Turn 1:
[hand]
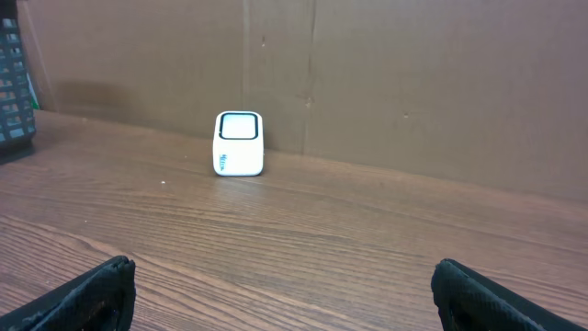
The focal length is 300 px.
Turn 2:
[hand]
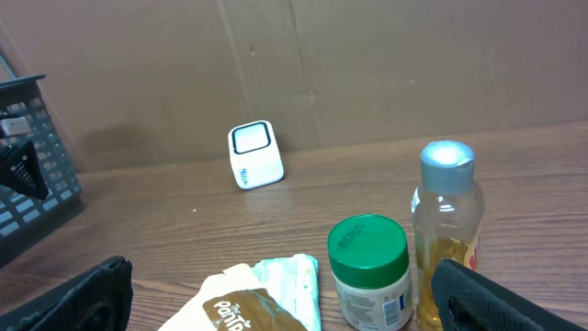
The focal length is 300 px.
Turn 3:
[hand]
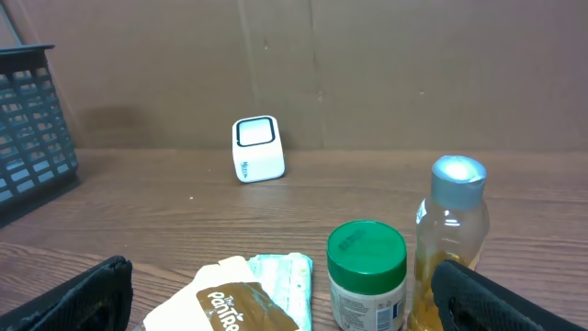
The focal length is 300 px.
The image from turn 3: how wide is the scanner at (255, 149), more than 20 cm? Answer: No.
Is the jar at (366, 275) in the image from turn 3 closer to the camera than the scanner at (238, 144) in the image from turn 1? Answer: Yes.
